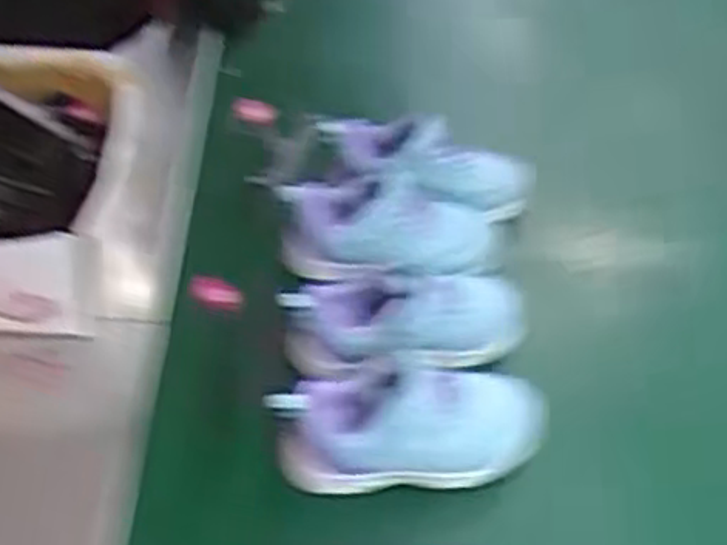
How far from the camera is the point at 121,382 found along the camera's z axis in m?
0.70

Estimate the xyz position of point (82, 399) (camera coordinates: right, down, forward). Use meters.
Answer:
(-0.192, 0.087, 0.699)

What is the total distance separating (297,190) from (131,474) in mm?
233

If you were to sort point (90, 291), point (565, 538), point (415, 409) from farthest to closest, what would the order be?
point (565, 538)
point (90, 291)
point (415, 409)

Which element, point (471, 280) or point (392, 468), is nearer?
point (392, 468)

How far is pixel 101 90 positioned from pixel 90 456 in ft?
0.86

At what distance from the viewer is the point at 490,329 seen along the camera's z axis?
69.0 centimetres

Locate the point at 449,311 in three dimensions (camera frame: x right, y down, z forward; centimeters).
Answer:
(5.8, 2.6, 67.9)

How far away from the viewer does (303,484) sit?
62.0cm

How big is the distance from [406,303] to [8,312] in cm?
25.4

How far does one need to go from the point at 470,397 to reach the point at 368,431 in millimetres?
72

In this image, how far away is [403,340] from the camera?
2.181ft

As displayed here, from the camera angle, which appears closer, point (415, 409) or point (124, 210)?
point (415, 409)

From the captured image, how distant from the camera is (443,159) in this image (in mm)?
770

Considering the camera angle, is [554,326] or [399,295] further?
[554,326]

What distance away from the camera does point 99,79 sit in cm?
74.4

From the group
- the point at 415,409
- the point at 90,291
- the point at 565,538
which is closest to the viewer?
the point at 415,409

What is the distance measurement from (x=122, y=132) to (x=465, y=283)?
26.9 centimetres

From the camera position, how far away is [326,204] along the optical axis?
0.76m

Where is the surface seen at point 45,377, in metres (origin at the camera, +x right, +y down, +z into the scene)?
(-0.215, 0.071, 0.695)

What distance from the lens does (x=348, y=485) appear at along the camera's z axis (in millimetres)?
618

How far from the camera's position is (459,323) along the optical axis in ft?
2.23

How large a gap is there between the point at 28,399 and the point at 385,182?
29.4 cm
